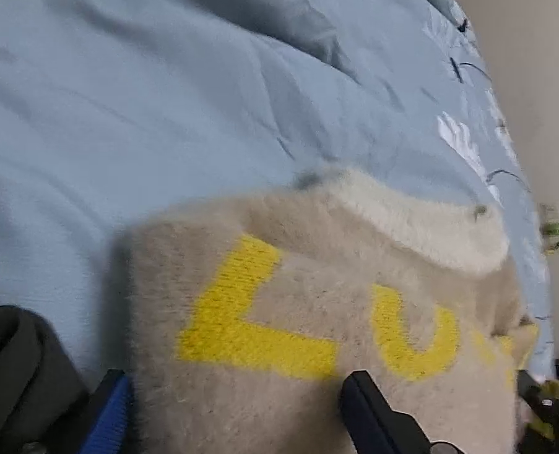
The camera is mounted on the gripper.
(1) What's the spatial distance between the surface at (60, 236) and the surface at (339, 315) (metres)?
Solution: 0.103 metres
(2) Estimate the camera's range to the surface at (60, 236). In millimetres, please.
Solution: 120 millimetres
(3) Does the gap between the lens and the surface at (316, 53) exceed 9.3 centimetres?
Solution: yes
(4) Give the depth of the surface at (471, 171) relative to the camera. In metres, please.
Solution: 0.283 metres
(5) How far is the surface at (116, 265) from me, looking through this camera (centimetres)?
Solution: 13.2 centimetres
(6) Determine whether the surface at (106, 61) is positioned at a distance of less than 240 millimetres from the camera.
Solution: yes
